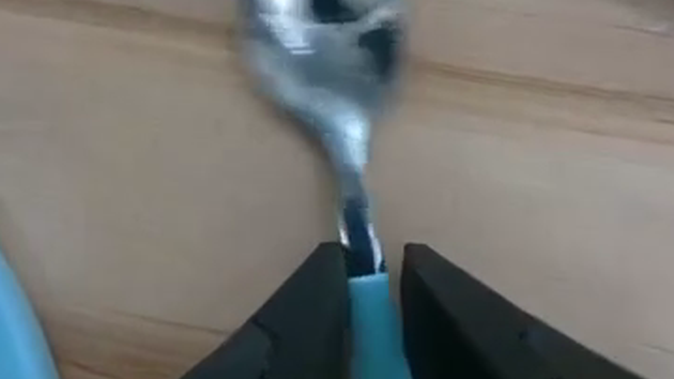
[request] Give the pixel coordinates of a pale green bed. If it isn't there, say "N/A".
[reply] N/A
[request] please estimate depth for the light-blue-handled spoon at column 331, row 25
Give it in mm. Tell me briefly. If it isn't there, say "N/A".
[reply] 108 millimetres, roughly.
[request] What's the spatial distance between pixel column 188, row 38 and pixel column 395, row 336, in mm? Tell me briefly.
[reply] Best guess: 66 millimetres.
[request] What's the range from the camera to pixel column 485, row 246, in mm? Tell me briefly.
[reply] Looks like 113 millimetres.
